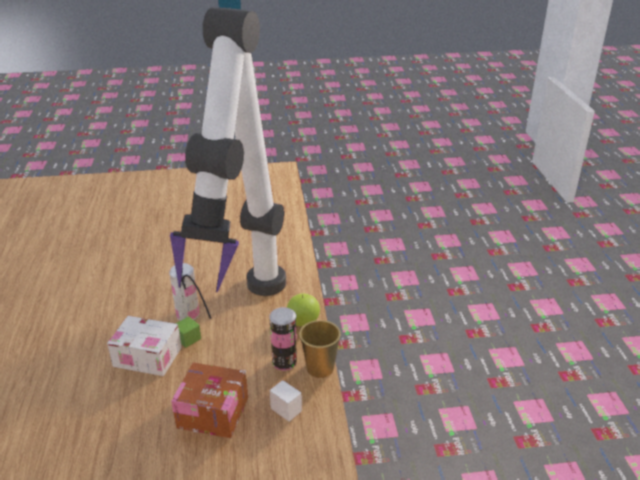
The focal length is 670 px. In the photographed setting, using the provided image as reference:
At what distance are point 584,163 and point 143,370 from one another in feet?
11.293

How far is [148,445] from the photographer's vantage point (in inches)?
48.93

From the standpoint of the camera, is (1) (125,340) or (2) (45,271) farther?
(2) (45,271)

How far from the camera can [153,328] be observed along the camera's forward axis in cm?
141.6

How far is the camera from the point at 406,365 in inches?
104.45

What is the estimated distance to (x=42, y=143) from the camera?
439.8 cm

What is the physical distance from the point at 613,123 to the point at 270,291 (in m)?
3.801

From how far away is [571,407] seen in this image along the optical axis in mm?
2465

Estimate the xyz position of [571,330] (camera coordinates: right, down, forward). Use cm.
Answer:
(106.0, 38.1, 282.1)

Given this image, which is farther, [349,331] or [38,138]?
[38,138]

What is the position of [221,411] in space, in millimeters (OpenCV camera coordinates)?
(-179, 312, 1218)

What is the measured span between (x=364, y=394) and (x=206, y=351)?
3.932 ft

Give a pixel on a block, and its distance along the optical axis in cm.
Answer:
(189, 331), 144.8 cm

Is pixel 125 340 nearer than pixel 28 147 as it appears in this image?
Yes

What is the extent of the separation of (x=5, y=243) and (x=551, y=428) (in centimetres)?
189.1

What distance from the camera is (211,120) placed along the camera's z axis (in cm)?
118.8

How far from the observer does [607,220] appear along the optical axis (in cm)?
355.1

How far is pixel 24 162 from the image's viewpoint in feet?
13.675

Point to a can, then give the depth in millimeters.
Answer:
[184, 297], 1491 millimeters
